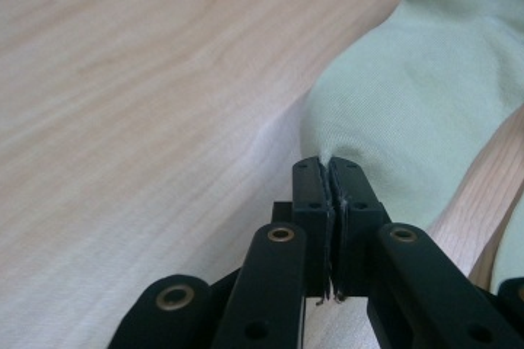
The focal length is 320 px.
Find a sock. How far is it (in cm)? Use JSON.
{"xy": [415, 96], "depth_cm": 13.5}
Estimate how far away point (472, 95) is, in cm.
14.7
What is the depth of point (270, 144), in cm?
15.8
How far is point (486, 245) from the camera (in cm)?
14.4
